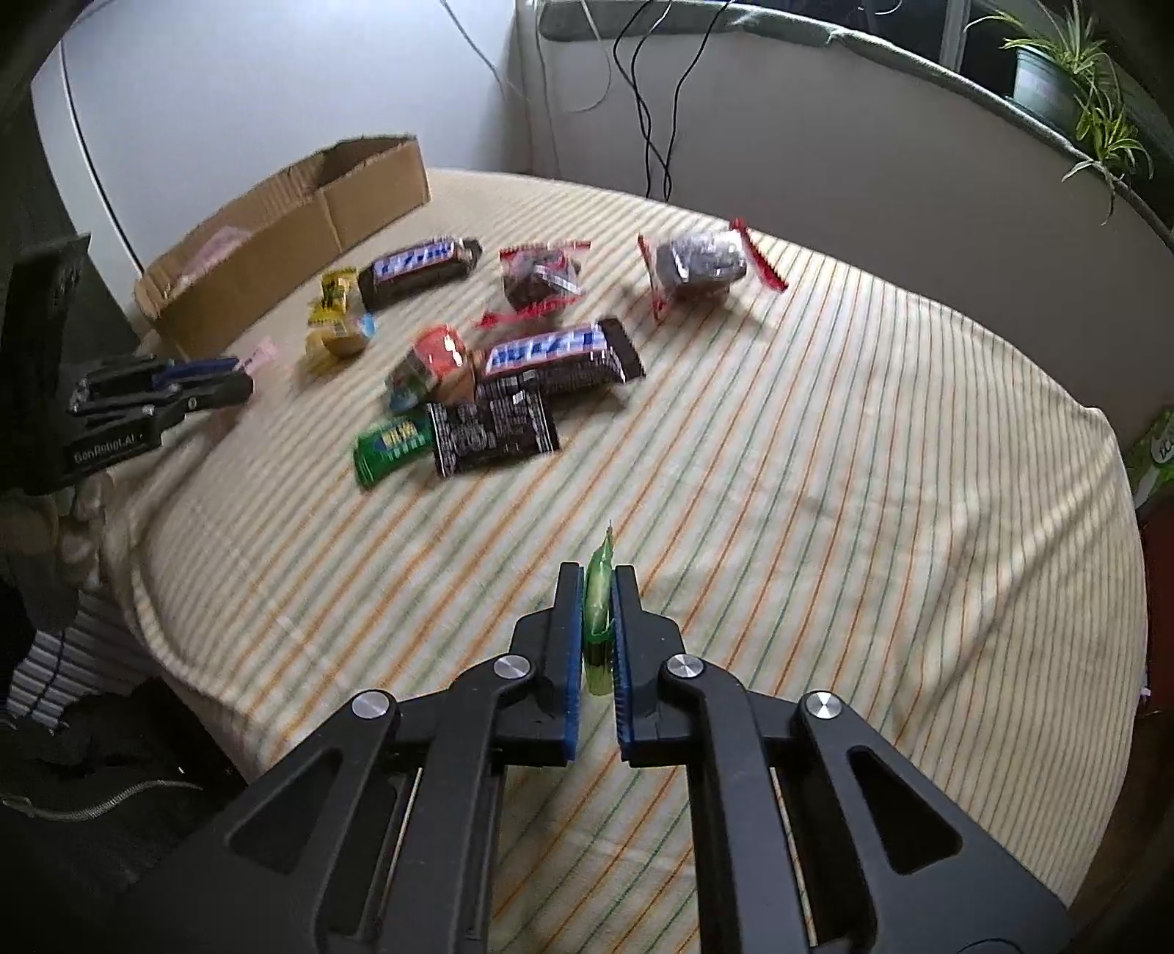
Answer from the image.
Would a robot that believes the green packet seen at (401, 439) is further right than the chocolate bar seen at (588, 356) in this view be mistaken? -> yes
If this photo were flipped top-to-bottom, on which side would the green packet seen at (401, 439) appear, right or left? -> left
